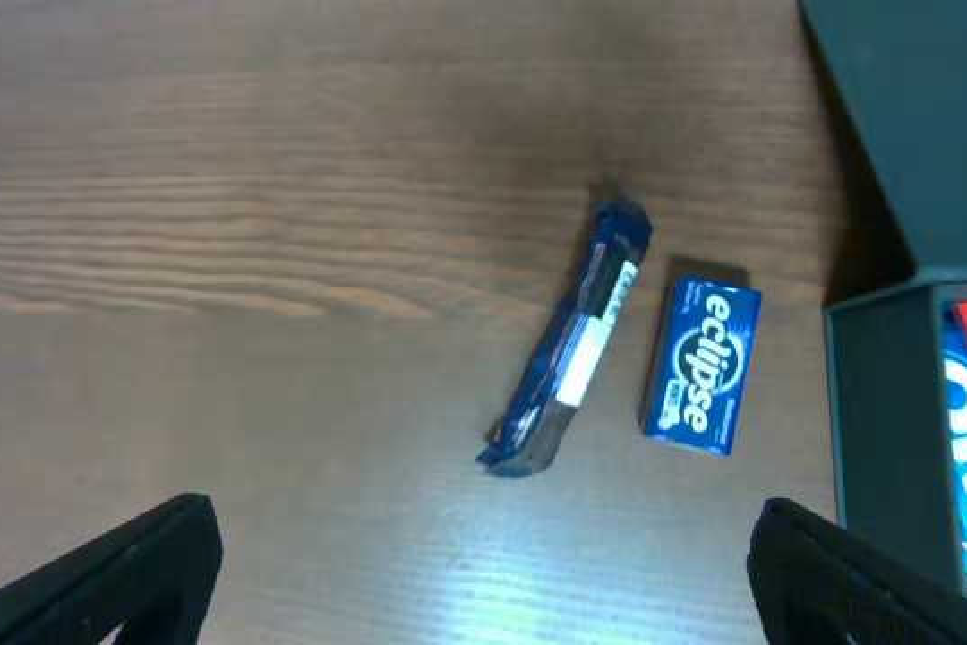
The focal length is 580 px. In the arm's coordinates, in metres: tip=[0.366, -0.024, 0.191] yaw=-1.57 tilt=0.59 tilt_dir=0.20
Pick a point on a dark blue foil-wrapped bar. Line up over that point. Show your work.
Dark blue foil-wrapped bar: pixel (520, 450)
Spot straight below the gripper: (526, 439)
Error right in the image ≈ -0.003 m
Error up in the image ≈ -0.005 m
Image right, in the arm's axes = (cos(yaw), sin(yaw)) = (cos(-1.57), sin(-1.57)) = (0.001, -1.000)
Image up, in the arm's axes = (-sin(yaw), cos(yaw)) = (1.000, 0.001)
Move = error right · image right + error up · image up = -0.003 · (0.001, -1.000) + (-0.005) · (1.000, 0.001) = (-0.005, 0.003) m
New position = tip + move = (0.366, -0.024) + (-0.005, 0.003) = (0.361, -0.021) m
Length of the move = √((-0.005)² + 0.003²) = 0.006 m
Lined up to begin with (within 0.02 m)? 0.006 < 0.02, so yes
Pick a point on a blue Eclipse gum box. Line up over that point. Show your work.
Blue Eclipse gum box: pixel (695, 391)
Spot straight below the gripper: (526, 439)
Error right in the image ≈ 0.076 m
Error up in the image ≈ 0.022 m
Image right, in the arm's axes = (cos(yaw), sin(yaw)) = (cos(-1.57), sin(-1.57)) = (0.001, -1.000)
Image up, in the arm's axes = (-sin(yaw), cos(yaw)) = (1.000, 0.001)
Move = error right · image right + error up · image up = 0.076 · (0.001, -1.000) + 0.022 · (1.000, 0.001) = (0.022, -0.076) m
New position = tip + move = (0.366, -0.024) + (0.022, -0.076) = (0.388, -0.100) m
Length of the move = √(0.022² + (-0.076)²) = 0.079 m
Lined up to begin with (within 0.02 m)? 0.079 ≥ 0.02, so no
